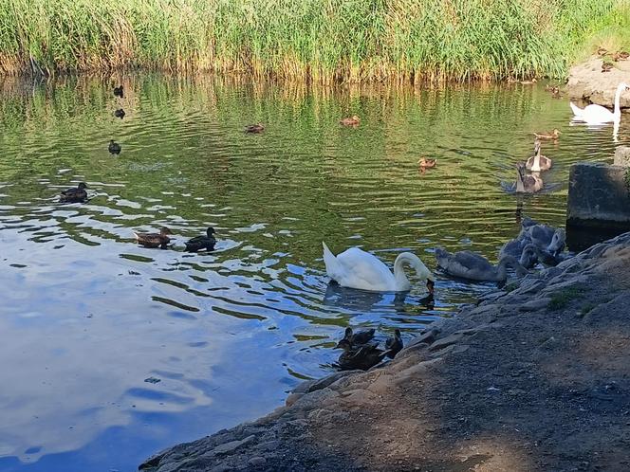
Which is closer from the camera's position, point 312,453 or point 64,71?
point 312,453

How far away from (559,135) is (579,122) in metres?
1.95

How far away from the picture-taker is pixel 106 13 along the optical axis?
3206cm

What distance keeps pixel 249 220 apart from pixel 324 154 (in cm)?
511

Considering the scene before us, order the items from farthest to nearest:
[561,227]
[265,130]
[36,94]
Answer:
[36,94] → [265,130] → [561,227]

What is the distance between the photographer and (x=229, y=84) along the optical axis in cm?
2880

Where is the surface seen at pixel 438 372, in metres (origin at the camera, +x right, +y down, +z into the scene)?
(0.78, 0.86, 5.83)

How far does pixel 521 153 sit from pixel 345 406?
41.0 ft

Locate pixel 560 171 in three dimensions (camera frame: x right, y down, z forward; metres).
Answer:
(4.19, -1.11, 15.81)

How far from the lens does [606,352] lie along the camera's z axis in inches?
229

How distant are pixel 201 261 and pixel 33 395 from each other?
382 cm

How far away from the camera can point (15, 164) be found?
17.5 m

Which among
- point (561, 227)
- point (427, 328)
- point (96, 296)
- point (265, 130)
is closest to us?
point (427, 328)

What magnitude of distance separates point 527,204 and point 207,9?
63.3 feet

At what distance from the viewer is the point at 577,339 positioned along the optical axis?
6086 millimetres

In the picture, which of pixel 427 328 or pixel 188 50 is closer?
pixel 427 328

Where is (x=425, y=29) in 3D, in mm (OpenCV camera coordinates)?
(3161, -5901, 26453)

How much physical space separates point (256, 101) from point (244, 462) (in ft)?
67.2

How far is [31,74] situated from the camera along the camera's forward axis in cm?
3148

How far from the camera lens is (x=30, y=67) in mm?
31516

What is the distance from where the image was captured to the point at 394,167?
16281 mm

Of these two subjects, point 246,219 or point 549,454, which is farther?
point 246,219

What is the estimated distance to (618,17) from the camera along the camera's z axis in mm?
28828
